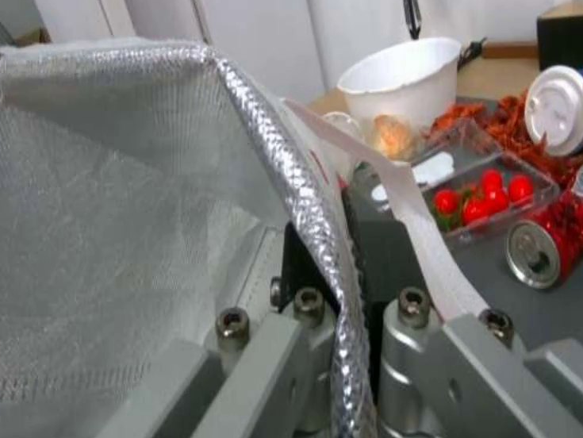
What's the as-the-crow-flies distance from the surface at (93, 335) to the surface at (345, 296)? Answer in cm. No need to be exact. 14 cm
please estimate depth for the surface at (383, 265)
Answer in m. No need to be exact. 0.11 m
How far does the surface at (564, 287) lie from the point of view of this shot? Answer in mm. 351 mm
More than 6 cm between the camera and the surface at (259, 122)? yes
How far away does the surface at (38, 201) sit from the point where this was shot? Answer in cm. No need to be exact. 17 cm
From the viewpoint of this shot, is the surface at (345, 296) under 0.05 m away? no
